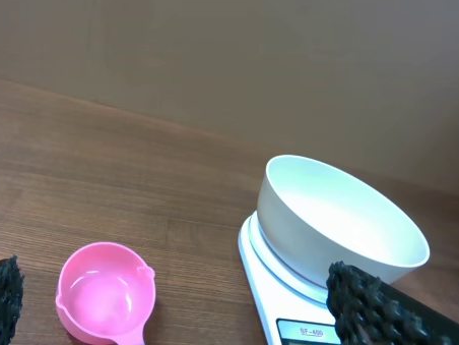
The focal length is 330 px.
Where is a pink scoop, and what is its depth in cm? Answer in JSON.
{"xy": [106, 283], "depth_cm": 27.0}
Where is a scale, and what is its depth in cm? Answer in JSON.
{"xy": [298, 321], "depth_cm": 28.7}
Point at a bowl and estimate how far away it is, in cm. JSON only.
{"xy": [331, 222], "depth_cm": 39.7}
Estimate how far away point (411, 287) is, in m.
0.422
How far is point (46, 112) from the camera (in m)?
0.508
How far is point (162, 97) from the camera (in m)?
0.602
